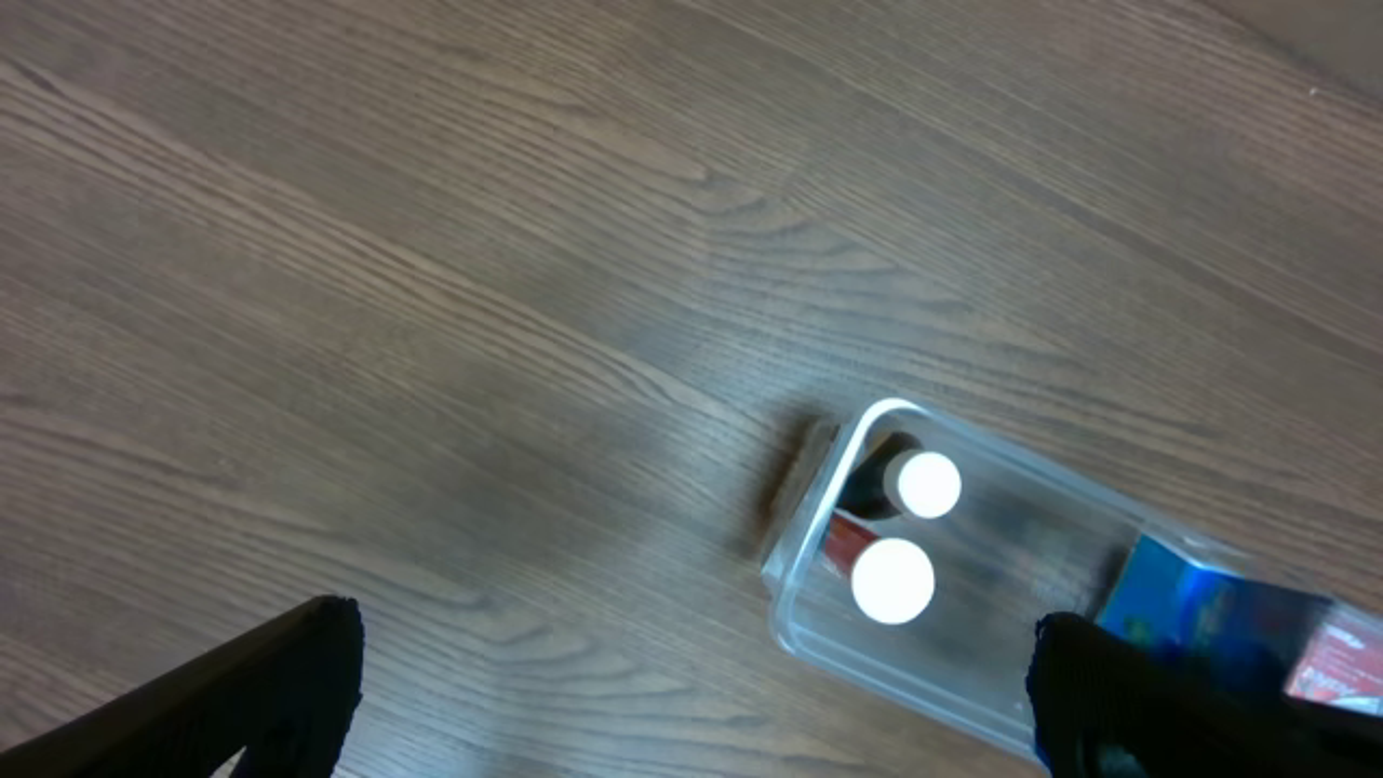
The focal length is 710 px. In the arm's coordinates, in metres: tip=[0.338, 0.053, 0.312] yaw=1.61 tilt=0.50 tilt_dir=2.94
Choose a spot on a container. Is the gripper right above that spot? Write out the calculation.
Container: at (1029, 543)
Going straight down, the gripper lands at: (622, 465)
Gap right in the picture ~ 0.254 m
Gap up in the picture ~ -0.049 m
Picture right, in the arm's axes = (cos(yaw), sin(yaw)) = (cos(1.61), sin(1.61)) = (-0.039, 0.999)
Picture up, in the arm's axes = (-sin(yaw), cos(yaw)) = (-0.999, -0.039)
Move = gap right * picture right + gap up * picture up = 0.254 * (-0.039, 0.999) + (-0.049) * (-0.999, -0.039) = (0.039, 0.256) m
New position = tip + move = (0.338, 0.053) + (0.039, 0.256) = (0.377, 0.309) m
Distance to move = sqrt(0.039**2 + 0.256**2) = 0.259 m
Lined up (within 0.02 m)? 0.259 >= 0.02, so no
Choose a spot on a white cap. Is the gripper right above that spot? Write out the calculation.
White cap: at (891, 573)
Going straight down, the gripper lands at: (622, 465)
Gap right in the picture ~ 0.104 m
Gap up in the picture ~ -0.033 m
Picture right, in the arm's axes = (cos(yaw), sin(yaw)) = (cos(1.61), sin(1.61)) = (-0.039, 0.999)
Picture up, in the arm's axes = (-sin(yaw), cos(yaw)) = (-0.999, -0.039)
Move = gap right * picture right + gap up * picture up = 0.104 * (-0.039, 0.999) + (-0.033) * (-0.999, -0.039) = (0.029, 0.105) m
New position = tip + move = (0.338, 0.053) + (0.029, 0.105) = (0.367, 0.158) m
Distance to move = sqrt(0.029**2 + 0.105**2) = 0.109 m
Lined up (within 0.02 m)? 0.109 >= 0.02, so no
